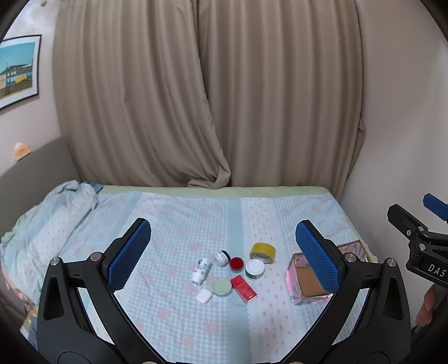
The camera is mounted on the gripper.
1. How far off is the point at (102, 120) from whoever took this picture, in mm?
877 millimetres.
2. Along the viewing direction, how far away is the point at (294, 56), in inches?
28.0 inches.
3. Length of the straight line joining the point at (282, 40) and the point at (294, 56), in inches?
4.4 inches.
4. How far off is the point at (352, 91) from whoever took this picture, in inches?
28.1 inches.
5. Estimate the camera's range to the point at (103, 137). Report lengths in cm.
93.9 centimetres.
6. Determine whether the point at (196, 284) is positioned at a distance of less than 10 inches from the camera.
Nope.
